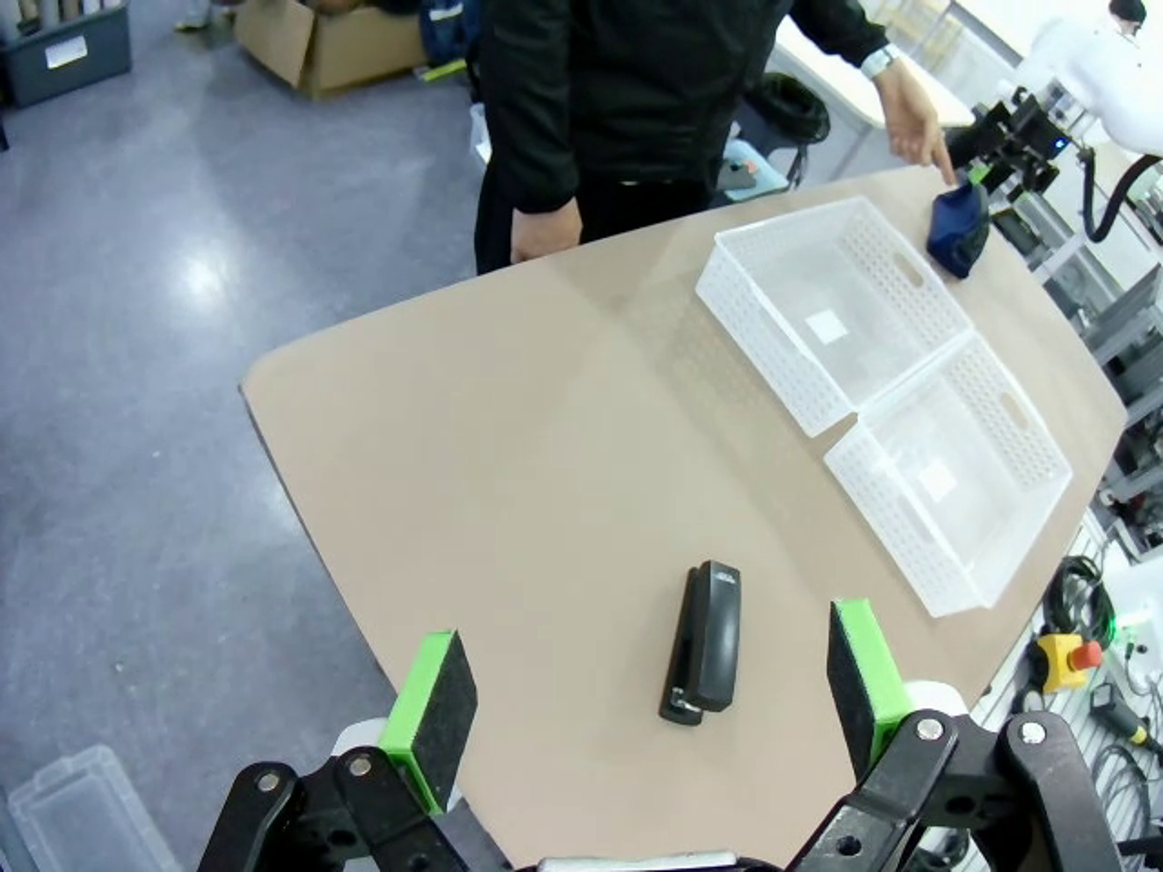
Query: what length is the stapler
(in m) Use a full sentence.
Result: In real life, the stapler is about 0.120 m long.
